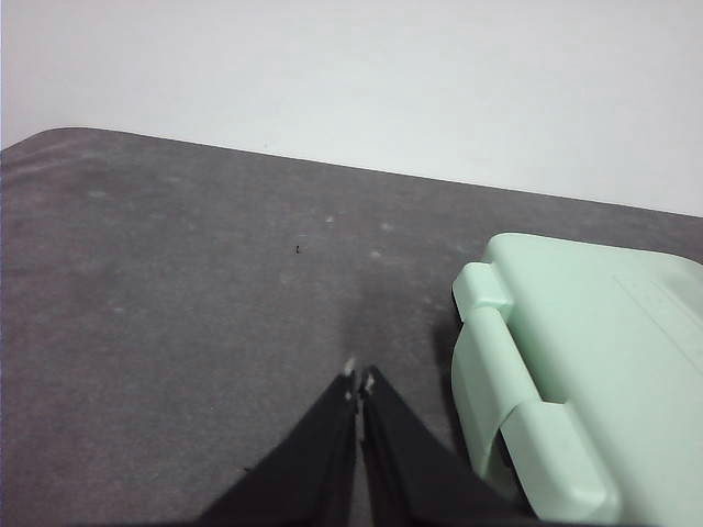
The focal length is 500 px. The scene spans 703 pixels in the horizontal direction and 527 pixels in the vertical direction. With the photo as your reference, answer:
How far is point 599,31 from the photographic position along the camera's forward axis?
0.629 meters

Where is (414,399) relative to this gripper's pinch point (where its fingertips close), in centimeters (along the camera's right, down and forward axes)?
(3.4, 5.7, 19.5)

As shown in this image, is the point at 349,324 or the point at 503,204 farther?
the point at 503,204

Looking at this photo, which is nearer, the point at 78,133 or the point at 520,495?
the point at 520,495

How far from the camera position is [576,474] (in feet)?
0.598

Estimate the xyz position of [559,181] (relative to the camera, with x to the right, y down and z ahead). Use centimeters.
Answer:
(29.3, -12.1, 73.4)

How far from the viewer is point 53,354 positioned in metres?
0.301

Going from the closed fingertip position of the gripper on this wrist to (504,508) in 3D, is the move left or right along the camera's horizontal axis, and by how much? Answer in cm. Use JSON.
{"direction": "right", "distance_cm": 1.9}

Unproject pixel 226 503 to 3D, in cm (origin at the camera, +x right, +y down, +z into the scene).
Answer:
(-1.8, 3.3, 7.0)

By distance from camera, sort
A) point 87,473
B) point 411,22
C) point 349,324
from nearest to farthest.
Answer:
point 87,473 → point 349,324 → point 411,22

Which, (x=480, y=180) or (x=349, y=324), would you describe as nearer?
(x=349, y=324)

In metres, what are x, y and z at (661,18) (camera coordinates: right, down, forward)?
(0.378, -0.308, 0.624)

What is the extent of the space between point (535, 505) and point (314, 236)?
347mm

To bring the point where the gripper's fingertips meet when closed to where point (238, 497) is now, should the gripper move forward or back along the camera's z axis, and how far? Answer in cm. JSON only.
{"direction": "back", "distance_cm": 5.2}

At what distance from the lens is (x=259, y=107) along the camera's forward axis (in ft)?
2.167

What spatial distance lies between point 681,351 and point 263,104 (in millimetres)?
561

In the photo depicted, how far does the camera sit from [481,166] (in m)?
0.716

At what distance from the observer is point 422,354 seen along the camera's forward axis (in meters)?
0.360

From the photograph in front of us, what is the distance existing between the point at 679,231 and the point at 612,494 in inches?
24.93

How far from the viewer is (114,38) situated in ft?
2.001

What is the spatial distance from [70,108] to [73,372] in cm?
49.2

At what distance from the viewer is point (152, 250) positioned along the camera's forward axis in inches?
16.64

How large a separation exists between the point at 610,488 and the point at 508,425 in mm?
50

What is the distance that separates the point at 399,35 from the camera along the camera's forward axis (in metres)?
0.622

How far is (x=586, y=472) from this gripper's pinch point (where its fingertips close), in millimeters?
112

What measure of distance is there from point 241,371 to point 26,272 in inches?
7.41

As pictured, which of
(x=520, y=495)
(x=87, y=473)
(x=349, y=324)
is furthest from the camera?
(x=349, y=324)
